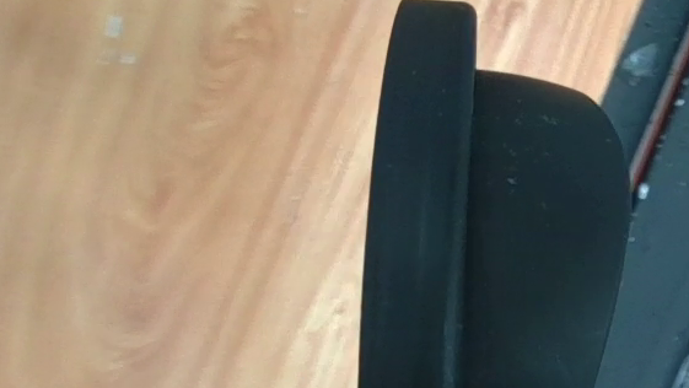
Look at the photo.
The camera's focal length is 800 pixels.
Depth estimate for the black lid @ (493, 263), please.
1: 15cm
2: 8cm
2
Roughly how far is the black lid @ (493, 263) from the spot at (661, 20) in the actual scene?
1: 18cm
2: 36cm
2
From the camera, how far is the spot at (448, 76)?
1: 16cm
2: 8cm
2
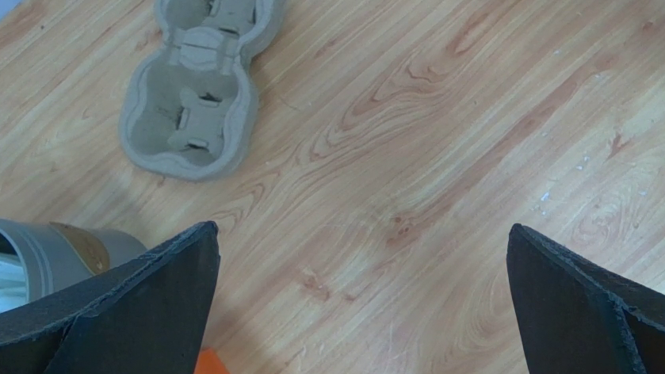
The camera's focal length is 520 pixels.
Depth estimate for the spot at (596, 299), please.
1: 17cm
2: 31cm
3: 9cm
3
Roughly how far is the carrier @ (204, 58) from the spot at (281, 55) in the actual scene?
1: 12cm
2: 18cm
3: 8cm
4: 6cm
3
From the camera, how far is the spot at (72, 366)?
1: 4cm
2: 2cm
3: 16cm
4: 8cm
4
